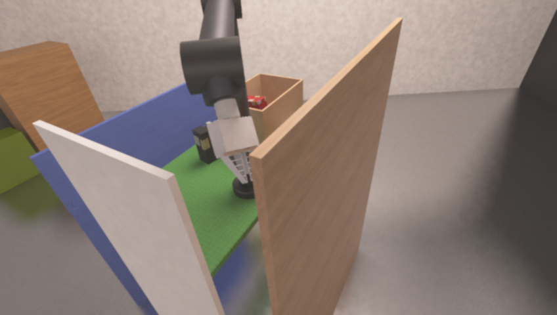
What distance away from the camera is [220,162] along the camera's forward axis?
4.027 ft

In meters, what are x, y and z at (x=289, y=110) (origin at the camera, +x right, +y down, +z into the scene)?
(0.056, -0.228, 1.341)

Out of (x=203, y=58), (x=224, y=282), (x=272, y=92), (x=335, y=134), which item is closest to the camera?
(x=203, y=58)

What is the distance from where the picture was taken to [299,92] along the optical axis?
4.532 ft

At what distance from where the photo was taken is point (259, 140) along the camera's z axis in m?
1.22

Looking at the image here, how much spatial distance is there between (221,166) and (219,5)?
68.6cm

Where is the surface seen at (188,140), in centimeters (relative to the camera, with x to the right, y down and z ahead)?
(-54.7, -10.1, 167.1)

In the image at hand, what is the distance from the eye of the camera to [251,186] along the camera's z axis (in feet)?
3.37

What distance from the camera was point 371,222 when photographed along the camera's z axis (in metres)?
2.09

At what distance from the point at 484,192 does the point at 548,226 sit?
43.0 cm

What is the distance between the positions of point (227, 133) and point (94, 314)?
181.5 centimetres

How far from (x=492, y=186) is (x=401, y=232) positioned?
1023 millimetres

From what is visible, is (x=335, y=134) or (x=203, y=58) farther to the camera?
(x=335, y=134)

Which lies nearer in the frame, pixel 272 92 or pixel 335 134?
pixel 335 134

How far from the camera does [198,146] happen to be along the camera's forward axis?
3.917 ft

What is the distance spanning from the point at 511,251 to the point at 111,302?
8.529ft

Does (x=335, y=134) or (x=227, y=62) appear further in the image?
(x=335, y=134)

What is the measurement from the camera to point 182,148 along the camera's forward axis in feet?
5.40

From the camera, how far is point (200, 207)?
100.9cm

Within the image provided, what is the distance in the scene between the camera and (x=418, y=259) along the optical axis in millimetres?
1825

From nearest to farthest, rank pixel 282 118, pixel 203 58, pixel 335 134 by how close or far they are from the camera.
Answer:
1. pixel 203 58
2. pixel 335 134
3. pixel 282 118

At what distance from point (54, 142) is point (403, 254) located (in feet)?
6.42

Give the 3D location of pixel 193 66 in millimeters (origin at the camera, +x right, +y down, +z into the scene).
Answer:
(-151, -162, 491)
